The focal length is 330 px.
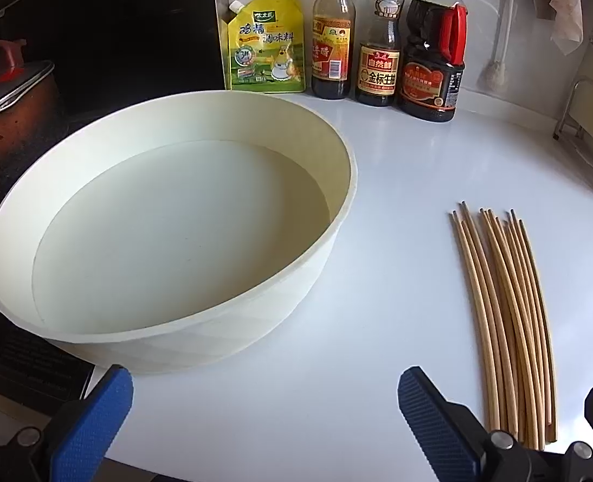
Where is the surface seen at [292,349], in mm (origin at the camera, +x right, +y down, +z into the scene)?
(-2, 70, 208)

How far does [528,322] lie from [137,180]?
37.2 centimetres

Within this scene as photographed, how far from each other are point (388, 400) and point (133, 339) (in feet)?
0.501

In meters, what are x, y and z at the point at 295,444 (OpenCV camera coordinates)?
(0.002, 0.115, 0.164)

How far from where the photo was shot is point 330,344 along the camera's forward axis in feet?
0.695

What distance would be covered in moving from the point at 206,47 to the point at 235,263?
39.2 centimetres

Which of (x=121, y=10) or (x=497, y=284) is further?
(x=121, y=10)

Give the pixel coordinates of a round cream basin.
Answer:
(169, 232)

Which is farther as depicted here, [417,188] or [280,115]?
[417,188]

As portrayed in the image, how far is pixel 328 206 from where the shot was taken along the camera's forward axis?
27.1cm

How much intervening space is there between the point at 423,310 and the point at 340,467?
12.9 cm

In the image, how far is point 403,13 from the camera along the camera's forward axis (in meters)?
0.398

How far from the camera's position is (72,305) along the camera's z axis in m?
0.194

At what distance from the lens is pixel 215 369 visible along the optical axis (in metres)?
0.195

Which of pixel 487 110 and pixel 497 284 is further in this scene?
pixel 487 110

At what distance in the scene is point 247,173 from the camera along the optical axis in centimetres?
30.2

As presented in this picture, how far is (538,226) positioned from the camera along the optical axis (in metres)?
0.312

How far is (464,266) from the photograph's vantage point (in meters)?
0.265
